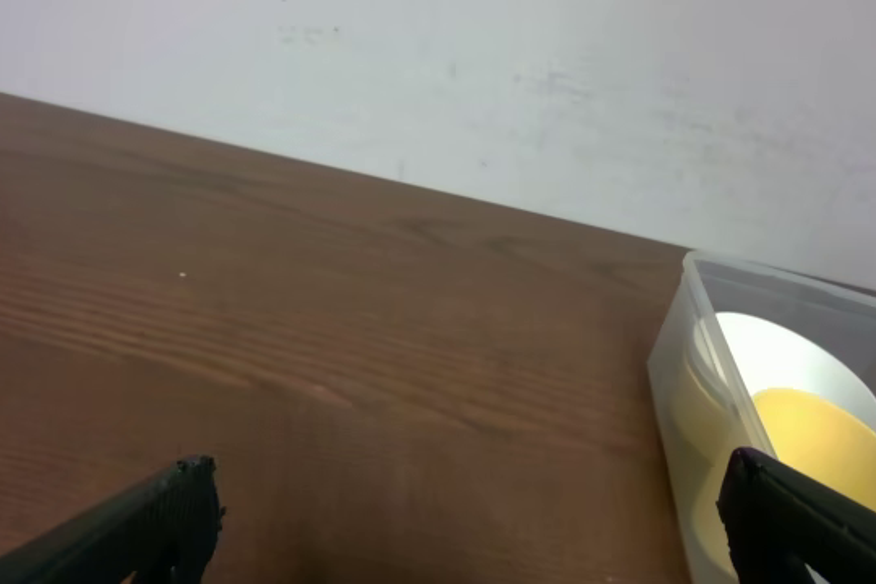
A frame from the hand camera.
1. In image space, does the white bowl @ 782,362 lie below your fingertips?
No.
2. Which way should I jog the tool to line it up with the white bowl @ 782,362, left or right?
right
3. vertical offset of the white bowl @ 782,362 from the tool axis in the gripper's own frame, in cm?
13.6 down
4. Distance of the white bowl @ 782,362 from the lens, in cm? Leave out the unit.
37.2
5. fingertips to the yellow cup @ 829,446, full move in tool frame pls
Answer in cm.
18.9 to the right, 11.5 down, 13.4 forward
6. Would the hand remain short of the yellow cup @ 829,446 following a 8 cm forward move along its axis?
Yes.
